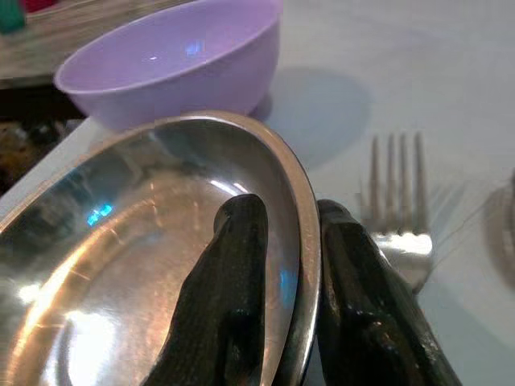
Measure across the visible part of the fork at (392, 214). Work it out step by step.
Physical size: about 2.7 cm
Edge pixels: (362, 218), (426, 211)
Size in pixels = sqrt((426 - 362)^2 + (218 - 211)^2) = 64 px
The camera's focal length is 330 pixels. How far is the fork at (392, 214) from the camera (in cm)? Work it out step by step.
Depth = focal length * physical size / size in pixels = 330 * 2.7 / 64 = 13.9 cm
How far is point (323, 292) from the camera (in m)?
0.067
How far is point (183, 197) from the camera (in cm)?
16.0
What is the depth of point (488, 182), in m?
0.145
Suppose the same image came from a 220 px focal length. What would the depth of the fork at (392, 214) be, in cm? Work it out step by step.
Depth = focal length * physical size / size in pixels = 220 * 2.7 / 64 = 9.3 cm
